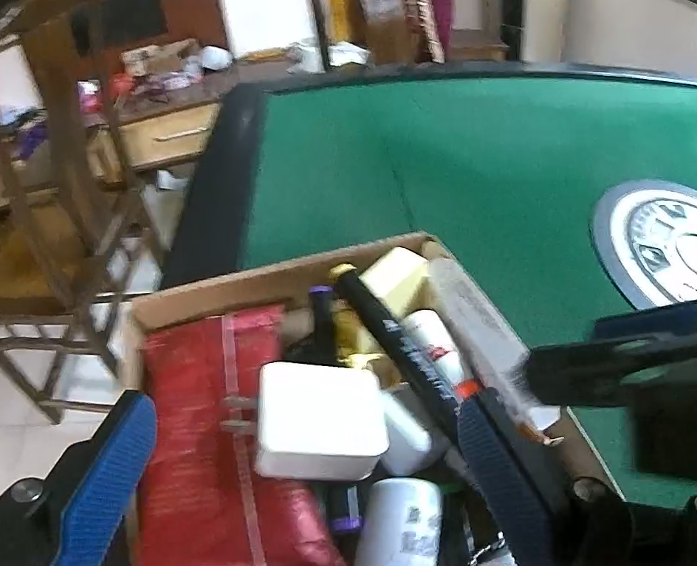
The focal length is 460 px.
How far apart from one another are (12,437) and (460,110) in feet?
4.62

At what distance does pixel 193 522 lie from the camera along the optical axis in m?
0.16

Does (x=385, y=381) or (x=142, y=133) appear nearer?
(x=385, y=381)

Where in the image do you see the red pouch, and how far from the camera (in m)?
(210,463), 0.179 m

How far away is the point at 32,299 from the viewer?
0.73 meters

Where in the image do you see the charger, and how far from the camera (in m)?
(319,420), 0.176 m

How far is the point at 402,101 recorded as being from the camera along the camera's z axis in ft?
1.78

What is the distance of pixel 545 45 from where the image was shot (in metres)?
1.72

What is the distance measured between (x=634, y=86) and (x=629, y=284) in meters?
0.48

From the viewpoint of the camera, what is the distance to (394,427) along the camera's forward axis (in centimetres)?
19.5

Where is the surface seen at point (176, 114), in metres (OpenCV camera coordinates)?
(-0.698, -0.695, 1.681)

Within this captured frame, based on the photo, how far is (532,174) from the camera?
0.41 metres

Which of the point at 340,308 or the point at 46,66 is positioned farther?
the point at 46,66

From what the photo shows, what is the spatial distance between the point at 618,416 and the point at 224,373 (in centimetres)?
23.1

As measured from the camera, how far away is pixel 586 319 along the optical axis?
0.942 ft

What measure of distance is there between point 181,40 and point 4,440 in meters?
1.86

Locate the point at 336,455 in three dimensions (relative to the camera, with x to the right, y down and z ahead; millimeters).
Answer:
(-4, 67, 168)

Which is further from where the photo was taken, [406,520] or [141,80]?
[141,80]

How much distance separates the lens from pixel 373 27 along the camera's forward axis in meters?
1.03
